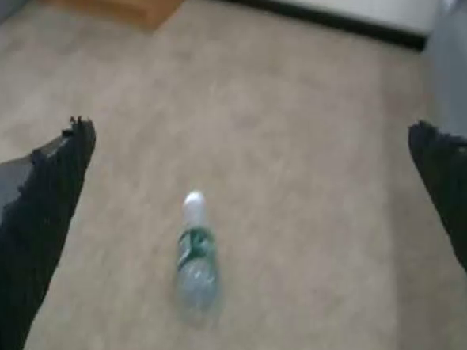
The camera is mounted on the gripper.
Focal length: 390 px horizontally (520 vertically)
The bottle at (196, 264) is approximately 5.2 cm in width.
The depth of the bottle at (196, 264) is 52.0 cm.
